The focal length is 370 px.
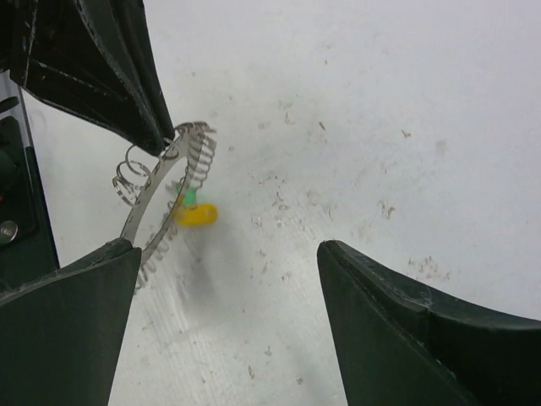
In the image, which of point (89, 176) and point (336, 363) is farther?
point (89, 176)

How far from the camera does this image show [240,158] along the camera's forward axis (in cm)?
43.4

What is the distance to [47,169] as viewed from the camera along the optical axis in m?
0.458

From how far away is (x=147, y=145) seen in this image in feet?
0.673

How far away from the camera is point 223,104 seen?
0.469m

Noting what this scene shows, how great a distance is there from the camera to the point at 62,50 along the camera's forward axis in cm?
17.1

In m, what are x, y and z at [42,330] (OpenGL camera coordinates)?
(-0.049, -0.027, -0.073)

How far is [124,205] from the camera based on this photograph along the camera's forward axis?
1.390 ft

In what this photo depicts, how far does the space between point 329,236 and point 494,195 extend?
0.168 meters

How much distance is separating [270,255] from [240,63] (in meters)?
0.271

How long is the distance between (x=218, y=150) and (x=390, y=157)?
195mm

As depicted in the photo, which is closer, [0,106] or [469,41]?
[469,41]

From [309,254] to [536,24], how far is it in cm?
39.6

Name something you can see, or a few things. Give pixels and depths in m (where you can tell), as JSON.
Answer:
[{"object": "keyring", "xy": [153, 190]}, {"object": "yellow tag", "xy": [198, 215], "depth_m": 0.400}]

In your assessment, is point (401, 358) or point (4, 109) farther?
point (4, 109)

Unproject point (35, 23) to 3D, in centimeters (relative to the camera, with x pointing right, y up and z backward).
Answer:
(-10.7, 8.2, -15.5)

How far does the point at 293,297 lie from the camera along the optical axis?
0.364m

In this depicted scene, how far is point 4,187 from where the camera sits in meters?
0.428
